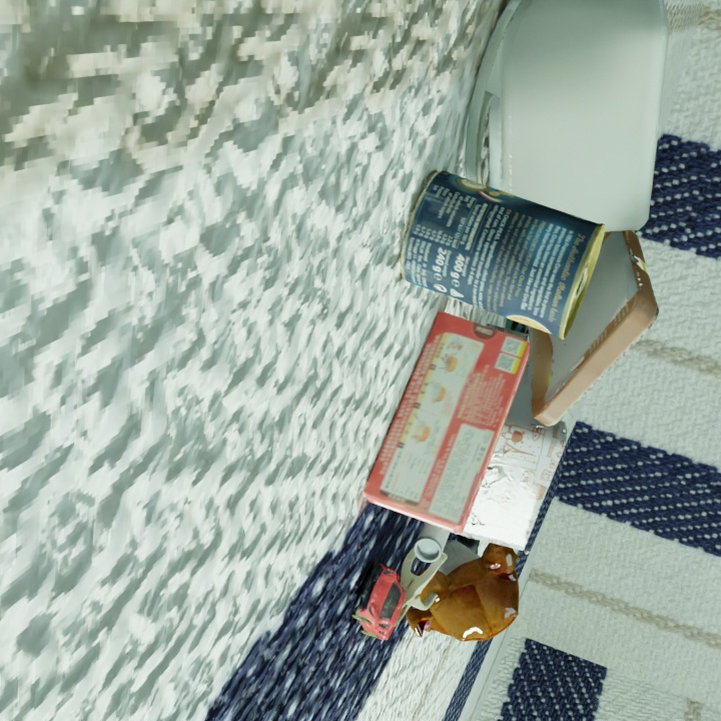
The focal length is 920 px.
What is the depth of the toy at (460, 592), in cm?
103.6
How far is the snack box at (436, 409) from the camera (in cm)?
68.0
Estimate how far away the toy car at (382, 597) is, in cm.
77.3
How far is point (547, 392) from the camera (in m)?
0.742
